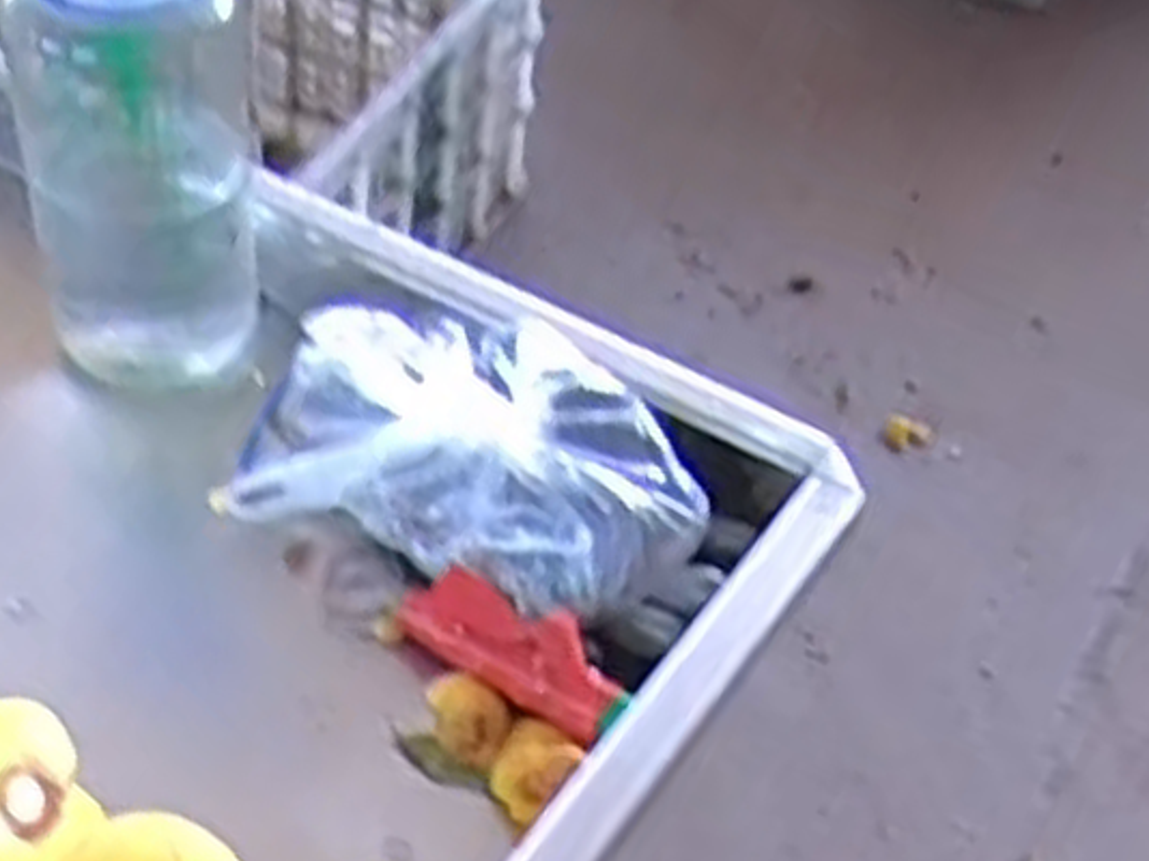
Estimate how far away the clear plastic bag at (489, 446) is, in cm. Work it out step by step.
Opposite edges: (278, 384), (709, 527)
True size ~ 17.8 cm
Apparent size = sqrt((709 - 278)**2 + (527 - 384)**2) = 454 px
Focal length ~ 1600 px
Distance = focal length * true size / apparent size = 1600 * 17.8 / 454 = 62.7 cm
